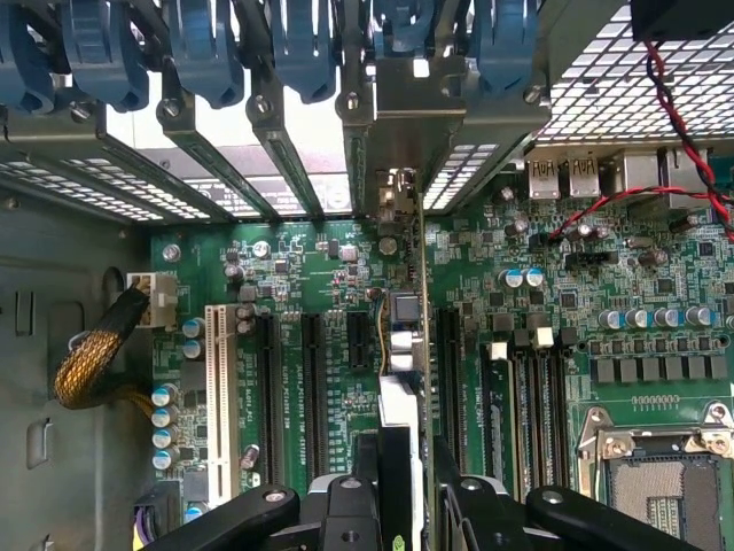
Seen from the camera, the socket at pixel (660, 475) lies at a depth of 20.3 centimetres.
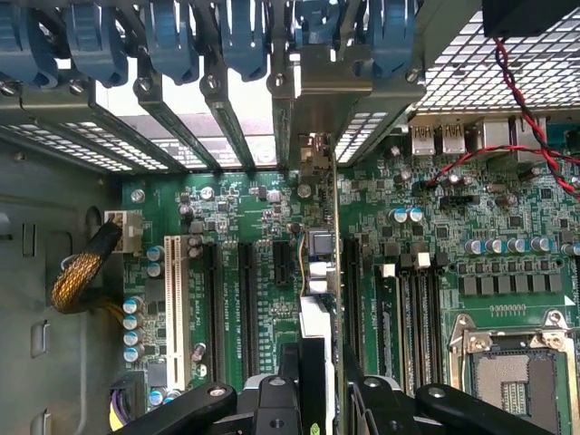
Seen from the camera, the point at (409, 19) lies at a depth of 9.3 centimetres.
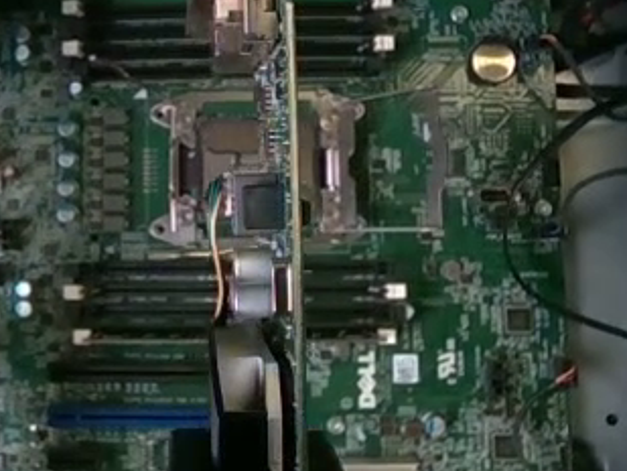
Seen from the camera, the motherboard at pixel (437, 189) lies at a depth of 39.0 centimetres.
